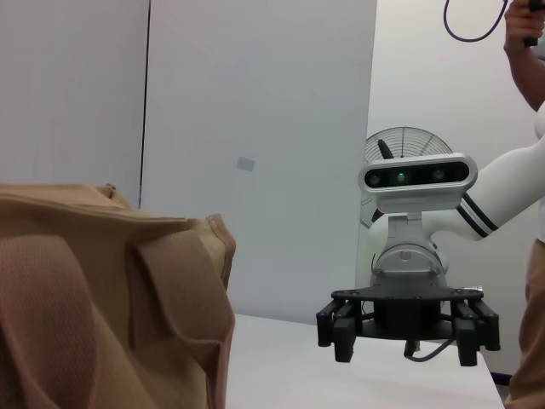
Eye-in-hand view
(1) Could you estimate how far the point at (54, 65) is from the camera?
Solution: 0.702 m.
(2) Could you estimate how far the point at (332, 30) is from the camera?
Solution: 0.859 m.
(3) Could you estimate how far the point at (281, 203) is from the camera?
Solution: 0.906 m.
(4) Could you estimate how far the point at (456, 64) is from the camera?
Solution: 2.122 m.
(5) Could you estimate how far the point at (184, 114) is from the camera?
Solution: 0.943 m.
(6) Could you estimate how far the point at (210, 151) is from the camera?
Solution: 0.935 m.
